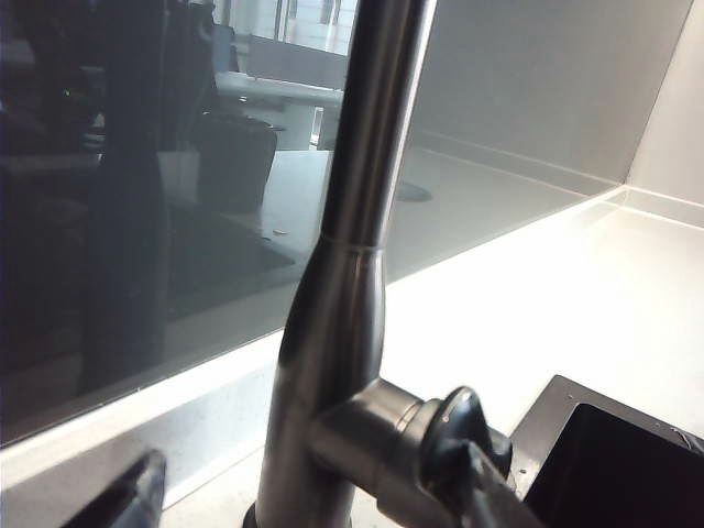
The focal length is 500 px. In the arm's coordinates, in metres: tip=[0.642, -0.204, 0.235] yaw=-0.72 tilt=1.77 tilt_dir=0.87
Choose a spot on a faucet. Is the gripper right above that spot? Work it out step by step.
Faucet: pixel (348, 429)
Spot straight below the gripper: below the image
Error right in the image ≈ 0.008 m
Error up in the image ≈ 0.072 m
Image right, in the arm's axes = (cos(yaw), sin(yaw)) = (cos(-0.72), sin(-0.72)) = (0.752, -0.659)
Image up, in the arm's axes = (-sin(yaw), cos(yaw)) = (0.659, 0.752)
Move = error right * image right + error up * image up = 0.008 * (0.752, -0.659) + 0.072 * (0.659, 0.752) = (0.053, 0.049) m
Goal = tip + move = (0.642, -0.204) + (0.053, 0.049) = (0.695, -0.155) m
Distance to move = sqrt(0.053^2 + 0.049^2) = 0.072 m
Lined up (within 0.02 m)? 0.072 >= 0.02, so no
